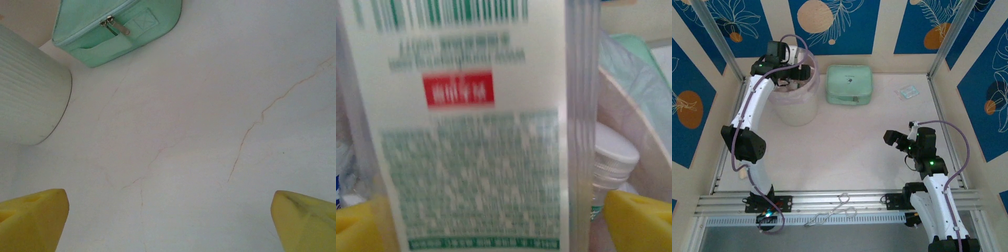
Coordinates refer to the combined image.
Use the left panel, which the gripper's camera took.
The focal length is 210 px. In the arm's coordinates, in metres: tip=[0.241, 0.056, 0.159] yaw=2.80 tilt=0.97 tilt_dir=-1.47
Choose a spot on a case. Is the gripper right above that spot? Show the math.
Case: pixel (115, 29)
Spot straight below the gripper: (245, 204)
Error right in the picture ≈ -0.157 m
Error up in the picture ≈ 0.268 m
Picture right, in the arm's axes = (cos(yaw), sin(yaw)) = (cos(2.80), sin(2.80)) = (-0.942, 0.335)
Picture up, in the arm's axes = (-sin(yaw), cos(yaw)) = (-0.335, -0.942)
Move = error right × picture right + error up × picture up = -0.157 × (-0.942, 0.335) + 0.268 × (-0.335, -0.942) = (0.058, -0.305) m
New position = tip + move = (0.241, 0.056) + (0.058, -0.305) = (0.299, -0.249) m
Distance to move = √(0.058² + (-0.305)²) = 0.310 m
Lined up (within 0.02 m)? 0.310 ≥ 0.02, so no
